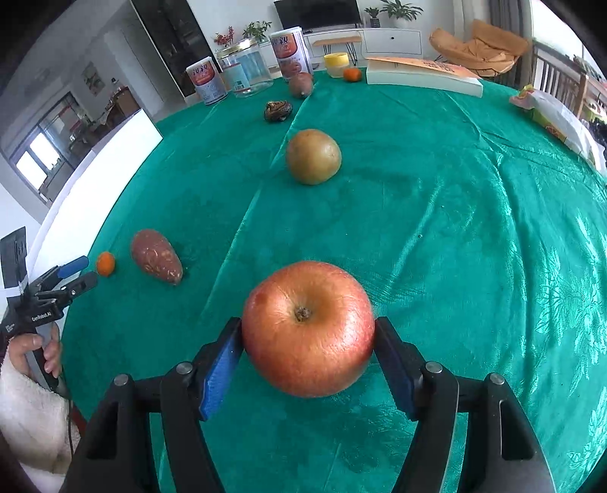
estimated depth of the book at pixel (395, 71) ... 268 mm
the apple at pixel (308, 322) breadth ... 58 mm
distance between the green cloth at pixel (469, 223) and the book at pixel (395, 71) ... 308 mm
